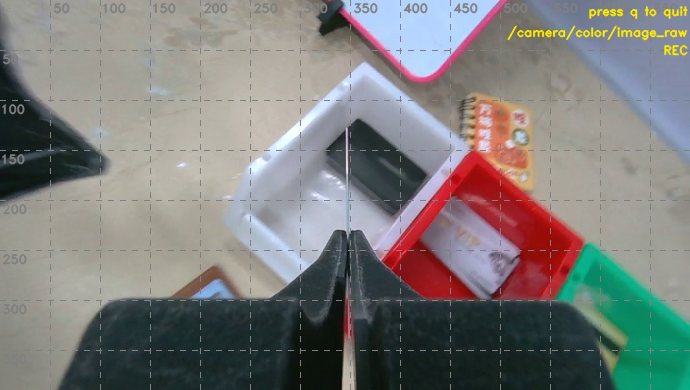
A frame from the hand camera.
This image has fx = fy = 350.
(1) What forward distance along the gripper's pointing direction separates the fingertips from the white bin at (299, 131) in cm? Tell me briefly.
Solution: Estimated 13.4 cm.
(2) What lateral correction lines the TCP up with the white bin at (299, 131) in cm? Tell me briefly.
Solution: About 3.9 cm to the left, I think.
